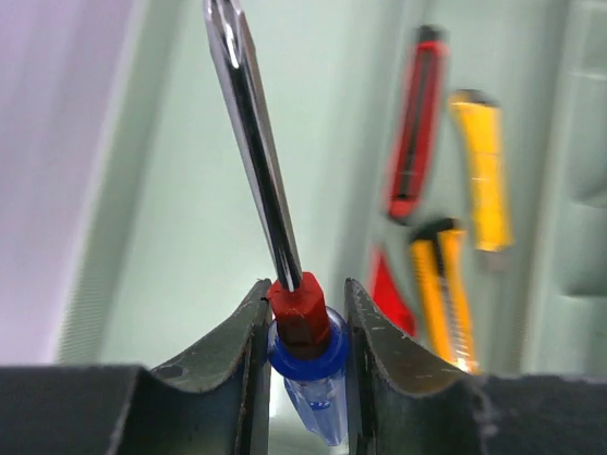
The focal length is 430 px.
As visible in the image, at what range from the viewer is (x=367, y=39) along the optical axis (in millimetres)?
286

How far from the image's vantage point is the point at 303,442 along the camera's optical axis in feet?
0.81

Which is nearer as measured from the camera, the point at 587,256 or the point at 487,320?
the point at 487,320

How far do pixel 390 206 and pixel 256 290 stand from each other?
20.4cm

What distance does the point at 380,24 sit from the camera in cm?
28.6

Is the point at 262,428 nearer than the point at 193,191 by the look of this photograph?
Yes

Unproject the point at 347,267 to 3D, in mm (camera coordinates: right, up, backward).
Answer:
(27, -24, -262)

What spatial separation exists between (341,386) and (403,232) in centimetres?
21.8

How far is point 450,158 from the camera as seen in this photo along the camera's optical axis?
0.34m

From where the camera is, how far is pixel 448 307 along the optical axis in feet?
1.01

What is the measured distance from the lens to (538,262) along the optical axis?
0.28 meters

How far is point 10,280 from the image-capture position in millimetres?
430

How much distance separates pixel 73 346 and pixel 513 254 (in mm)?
308

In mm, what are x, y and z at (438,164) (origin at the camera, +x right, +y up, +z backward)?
(107, 50, -336)

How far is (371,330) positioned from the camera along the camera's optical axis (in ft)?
0.33

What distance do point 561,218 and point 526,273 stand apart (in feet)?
0.61

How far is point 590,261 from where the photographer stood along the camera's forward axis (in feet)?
1.42

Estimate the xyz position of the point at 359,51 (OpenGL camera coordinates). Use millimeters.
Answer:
(37, 117, -284)

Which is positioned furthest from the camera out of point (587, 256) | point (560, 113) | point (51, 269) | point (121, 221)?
point (51, 269)

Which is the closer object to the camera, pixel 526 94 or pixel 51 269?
pixel 526 94

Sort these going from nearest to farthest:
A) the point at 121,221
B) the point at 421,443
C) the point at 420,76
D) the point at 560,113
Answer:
the point at 421,443 → the point at 121,221 → the point at 560,113 → the point at 420,76

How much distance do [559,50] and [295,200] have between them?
235mm

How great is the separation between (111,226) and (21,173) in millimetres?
222
